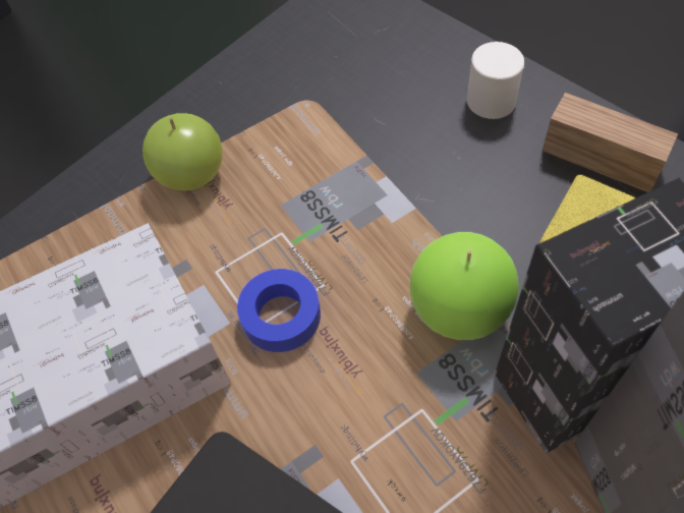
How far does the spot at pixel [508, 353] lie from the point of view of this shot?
454 mm
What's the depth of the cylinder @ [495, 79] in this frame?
576 mm
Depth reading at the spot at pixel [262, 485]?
456 mm
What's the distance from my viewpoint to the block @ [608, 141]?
549 mm
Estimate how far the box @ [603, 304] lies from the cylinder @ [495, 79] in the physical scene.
292 mm
